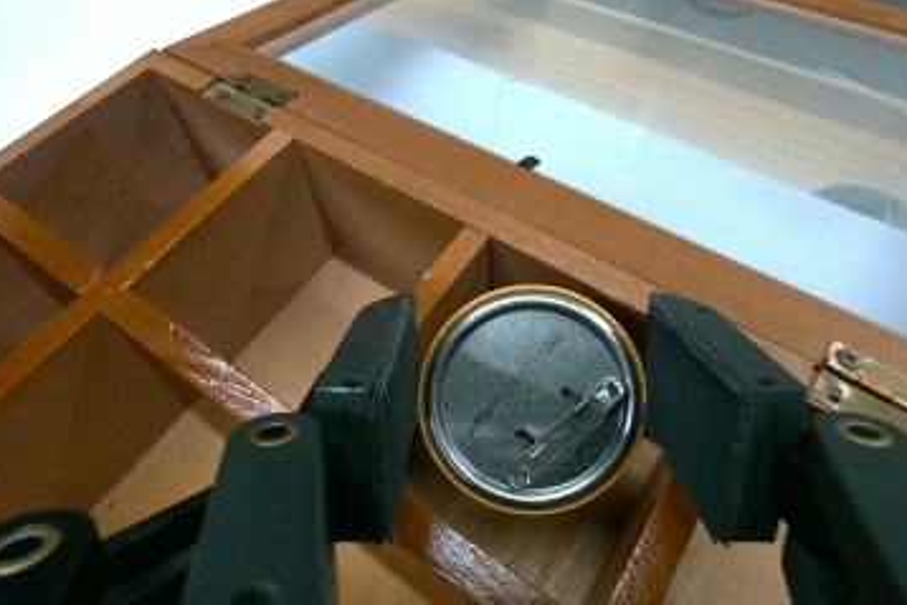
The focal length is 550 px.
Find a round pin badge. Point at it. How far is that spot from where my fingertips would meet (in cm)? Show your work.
Where the fingertips would meet: pixel (526, 332), depth ≈ 11.2 cm
Round pin badge: pixel (533, 398), depth ≈ 9.3 cm
Ahead = object depth - fingertip depth = 9.3 - 11.2 = -1.9 cm
Right of the fingertips ≈ 0.0 cm
Down from the fingertips ≈ 1.0 cm
Total distance = sqrt(ahead^2 + right^2 + down^2) = sqrt((-1.9)^2 + 0.0^2 + 1.0^2) = 2.1 cm
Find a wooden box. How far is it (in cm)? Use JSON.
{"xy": [188, 226], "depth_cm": 13.4}
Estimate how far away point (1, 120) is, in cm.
24.3
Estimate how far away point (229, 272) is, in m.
0.151
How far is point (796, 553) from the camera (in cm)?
6.7
